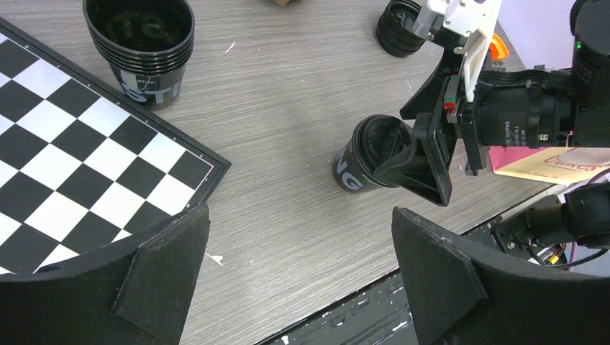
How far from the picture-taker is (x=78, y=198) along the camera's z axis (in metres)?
0.298

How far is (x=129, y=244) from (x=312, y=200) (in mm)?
324

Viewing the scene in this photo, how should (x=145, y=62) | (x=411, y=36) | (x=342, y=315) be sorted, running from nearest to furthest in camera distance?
(x=145, y=62), (x=342, y=315), (x=411, y=36)

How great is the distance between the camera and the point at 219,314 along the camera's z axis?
12.98 inches

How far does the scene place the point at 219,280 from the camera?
340mm

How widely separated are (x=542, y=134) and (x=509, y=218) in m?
0.370

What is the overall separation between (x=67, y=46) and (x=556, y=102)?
0.485m

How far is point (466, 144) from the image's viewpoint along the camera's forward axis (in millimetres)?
246

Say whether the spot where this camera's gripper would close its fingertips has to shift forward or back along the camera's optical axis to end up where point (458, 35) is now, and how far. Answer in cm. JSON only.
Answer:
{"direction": "forward", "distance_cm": 4.5}

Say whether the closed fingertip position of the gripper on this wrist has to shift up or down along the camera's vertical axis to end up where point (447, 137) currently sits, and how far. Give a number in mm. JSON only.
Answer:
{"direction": "up", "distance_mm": 46}

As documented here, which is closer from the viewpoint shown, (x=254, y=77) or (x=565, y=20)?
(x=254, y=77)

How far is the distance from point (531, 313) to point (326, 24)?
1.790ft

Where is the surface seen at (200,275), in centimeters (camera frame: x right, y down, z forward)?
(-11.3, 11.0, 33.5)

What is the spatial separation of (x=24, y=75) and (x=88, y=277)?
0.370m

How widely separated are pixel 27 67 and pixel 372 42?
1.605 ft

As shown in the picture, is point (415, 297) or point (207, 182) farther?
point (207, 182)

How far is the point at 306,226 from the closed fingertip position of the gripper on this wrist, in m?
0.252

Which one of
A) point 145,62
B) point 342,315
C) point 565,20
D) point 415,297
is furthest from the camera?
point 565,20

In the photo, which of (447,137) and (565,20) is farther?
(565,20)

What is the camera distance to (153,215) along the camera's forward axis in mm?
318

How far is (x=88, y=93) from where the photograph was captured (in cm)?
33.4

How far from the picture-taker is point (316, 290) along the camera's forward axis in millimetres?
375

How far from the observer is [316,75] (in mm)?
484

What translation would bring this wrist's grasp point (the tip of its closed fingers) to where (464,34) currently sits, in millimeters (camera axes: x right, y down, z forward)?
(102, -106, 43)

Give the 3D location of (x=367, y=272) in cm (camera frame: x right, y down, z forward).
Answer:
(8.2, 12.9, 40.6)

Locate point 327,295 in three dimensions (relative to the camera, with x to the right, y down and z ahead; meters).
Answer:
(0.028, 0.147, 0.378)

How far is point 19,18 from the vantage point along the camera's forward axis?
0.352m
